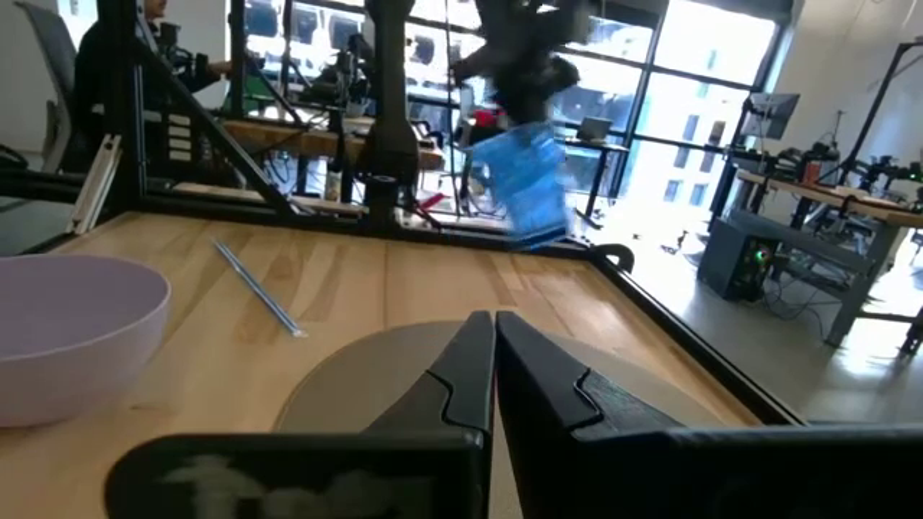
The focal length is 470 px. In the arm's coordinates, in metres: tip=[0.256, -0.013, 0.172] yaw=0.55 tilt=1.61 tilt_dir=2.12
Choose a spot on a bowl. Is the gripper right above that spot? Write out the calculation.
Bowl: pixel (81, 302)
Going straight down, the gripper lands: below the image
Gap right in the image ≈ -0.287 m
Gap up in the image ≈ 0.229 m
Image right, in the arm's axes = (cos(yaw), sin(yaw)) = (cos(0.55), sin(0.55)) = (0.853, 0.523)
Image up, in the arm's axes = (-sin(yaw), cos(yaw)) = (-0.523, 0.853)
Move = gap right × image right + gap up × image up = -0.287 × (0.853, 0.523) + 0.229 × (-0.523, 0.853) = (-0.365, 0.045) m
Target = tip + move = (0.256, -0.013) + (-0.365, 0.045) = (-0.109, 0.032) m
Distance to move = √((-0.365)² + 0.045²) = 0.368 m
Lined up (within 0.02 m)? 0.368 ≥ 0.02, so no
